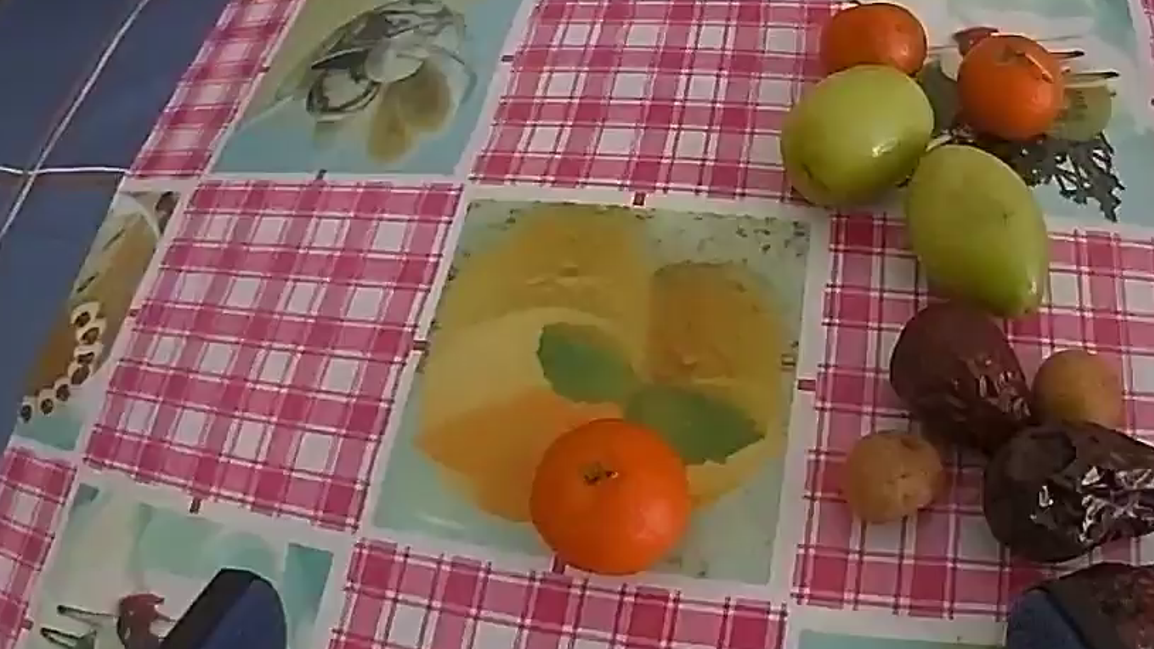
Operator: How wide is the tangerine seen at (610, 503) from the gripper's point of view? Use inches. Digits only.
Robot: 1.5
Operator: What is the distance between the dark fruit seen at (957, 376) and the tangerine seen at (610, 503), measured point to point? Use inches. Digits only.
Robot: 3.6
